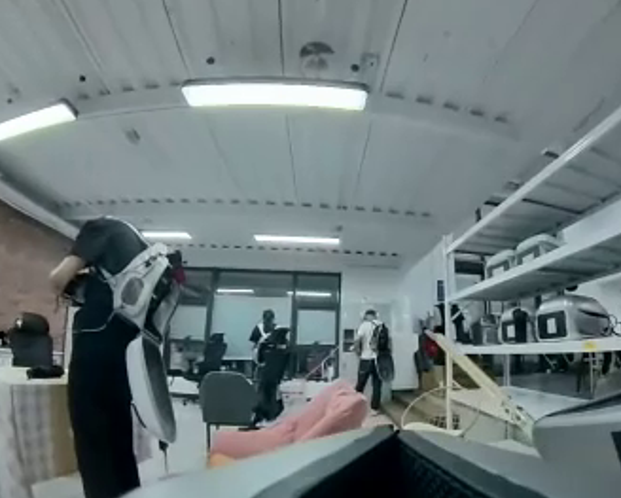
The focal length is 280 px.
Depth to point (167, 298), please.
That's 129.8 centimeters.
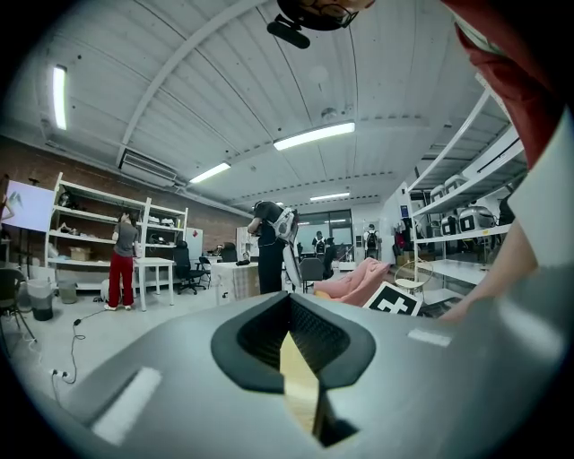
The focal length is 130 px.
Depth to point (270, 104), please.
That's 141.6 centimeters.
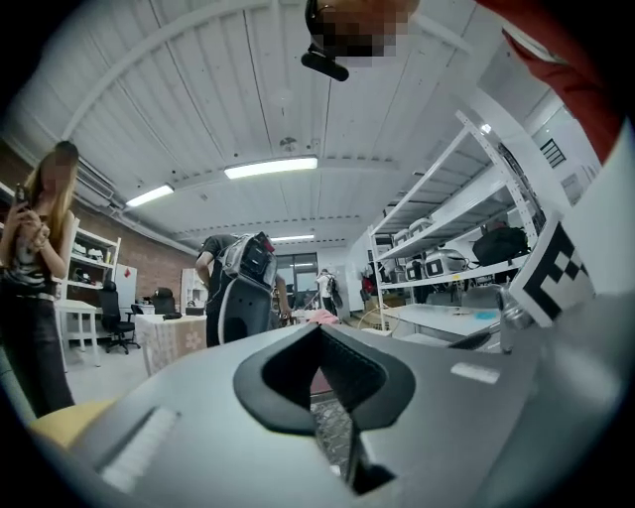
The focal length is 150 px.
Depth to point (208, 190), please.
That's 224.2 centimeters.
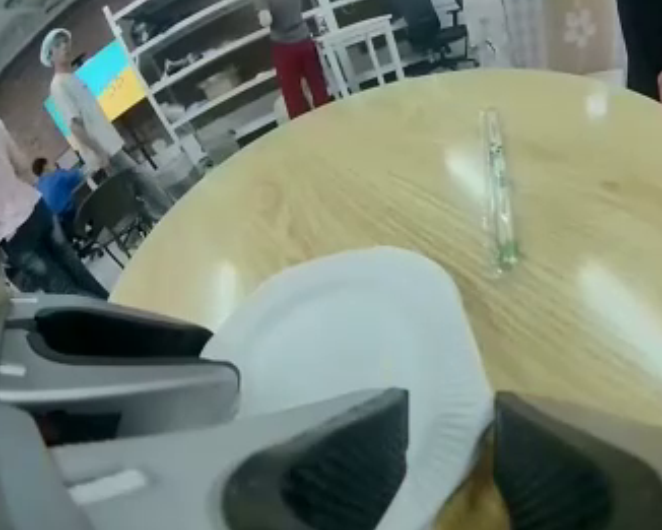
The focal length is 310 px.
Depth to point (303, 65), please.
That's 224.5 centimeters.
